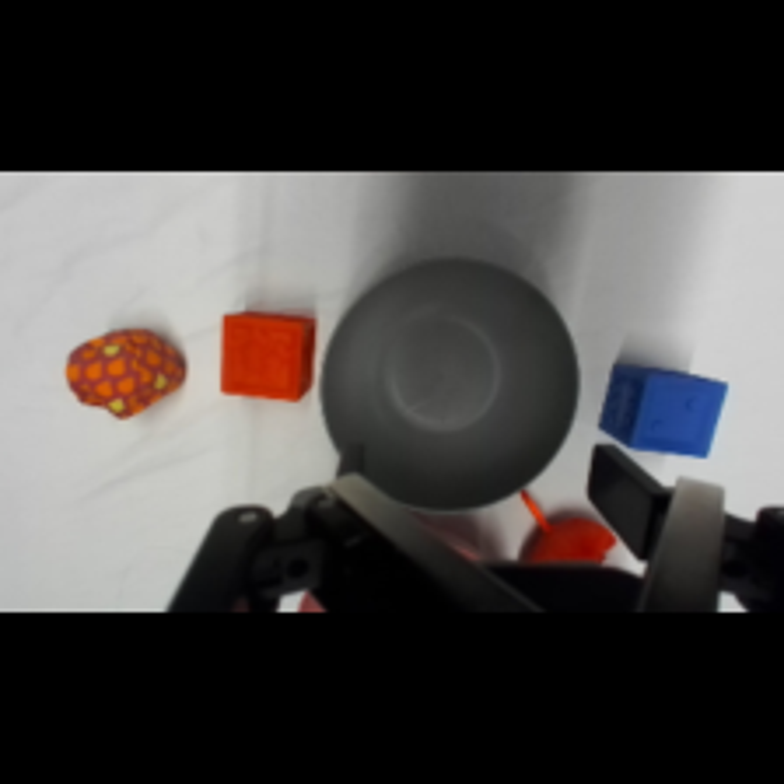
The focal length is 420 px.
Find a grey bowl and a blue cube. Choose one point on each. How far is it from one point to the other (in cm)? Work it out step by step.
Grey bowl: at (449, 383), depth ≈ 33.8 cm
Blue cube: at (663, 411), depth ≈ 29.2 cm
Offset in the image plane ≈ 14.2 cm
Depth offset = 33.8 - 29.2 = 4.6 cm
Straight-line distance = √(offset in the image plane² + depth offset²) = √(14.2² + 4.6²) = 14.9 cm
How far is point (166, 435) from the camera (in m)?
0.352
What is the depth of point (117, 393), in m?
0.293
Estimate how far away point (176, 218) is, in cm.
32.0
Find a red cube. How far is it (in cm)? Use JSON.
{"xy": [267, 355], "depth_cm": 28.9}
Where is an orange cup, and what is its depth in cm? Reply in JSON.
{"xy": [568, 533], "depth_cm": 33.4}
